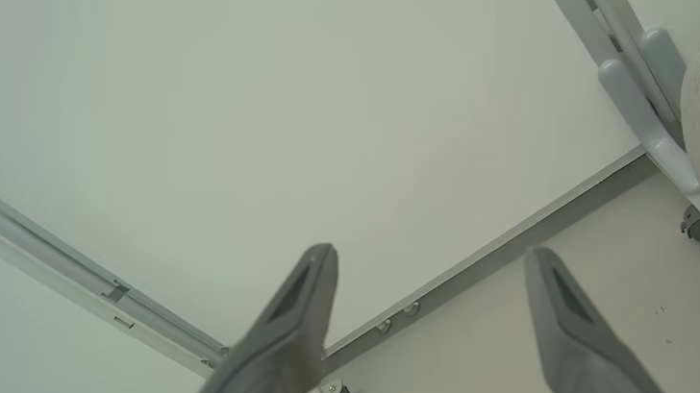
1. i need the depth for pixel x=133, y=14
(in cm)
about 74.1 centimetres
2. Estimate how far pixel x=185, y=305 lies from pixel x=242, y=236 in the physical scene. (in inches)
about 9.6 inches
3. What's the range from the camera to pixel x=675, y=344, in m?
about 0.538 metres
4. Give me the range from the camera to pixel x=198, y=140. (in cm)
about 83.6 centimetres
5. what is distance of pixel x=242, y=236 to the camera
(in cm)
about 93.1 centimetres
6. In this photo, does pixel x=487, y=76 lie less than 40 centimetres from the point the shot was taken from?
no
